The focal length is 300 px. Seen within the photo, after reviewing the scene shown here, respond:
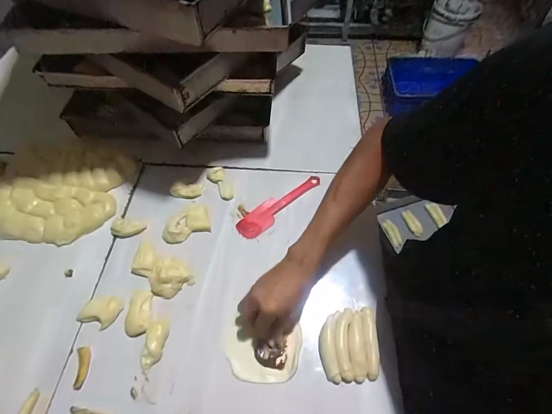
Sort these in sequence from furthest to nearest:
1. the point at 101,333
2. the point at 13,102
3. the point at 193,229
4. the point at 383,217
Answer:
the point at 383,217 → the point at 13,102 → the point at 193,229 → the point at 101,333

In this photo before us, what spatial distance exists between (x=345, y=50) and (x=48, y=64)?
54.1 centimetres

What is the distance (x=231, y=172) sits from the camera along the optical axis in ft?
2.111

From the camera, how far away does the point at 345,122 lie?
635mm

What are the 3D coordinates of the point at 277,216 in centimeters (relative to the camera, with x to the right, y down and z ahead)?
(0.4, 1.9, 58.9)

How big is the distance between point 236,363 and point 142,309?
174 millimetres

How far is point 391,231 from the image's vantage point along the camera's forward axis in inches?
43.92

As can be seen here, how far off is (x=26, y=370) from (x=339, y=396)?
730mm

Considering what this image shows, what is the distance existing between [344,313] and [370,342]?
55 mm

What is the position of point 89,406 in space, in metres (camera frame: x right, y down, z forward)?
(-0.260, 0.279, 0.416)

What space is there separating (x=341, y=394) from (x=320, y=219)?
254 mm

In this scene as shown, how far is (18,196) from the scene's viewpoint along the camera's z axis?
0.584m

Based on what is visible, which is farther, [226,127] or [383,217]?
[383,217]

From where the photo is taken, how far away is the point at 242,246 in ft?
1.817

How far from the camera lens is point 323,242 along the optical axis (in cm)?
43.2

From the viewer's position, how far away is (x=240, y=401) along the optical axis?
42.4 cm

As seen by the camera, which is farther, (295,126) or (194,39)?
(295,126)

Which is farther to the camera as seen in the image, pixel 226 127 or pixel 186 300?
pixel 226 127

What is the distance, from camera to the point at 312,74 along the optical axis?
0.521 m

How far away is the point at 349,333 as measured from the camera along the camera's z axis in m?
0.456

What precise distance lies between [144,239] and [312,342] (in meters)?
0.351

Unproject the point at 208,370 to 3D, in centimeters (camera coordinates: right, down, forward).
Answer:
(-10.0, 24.1, 44.2)

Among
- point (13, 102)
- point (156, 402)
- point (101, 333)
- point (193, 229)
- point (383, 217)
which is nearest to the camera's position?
point (156, 402)
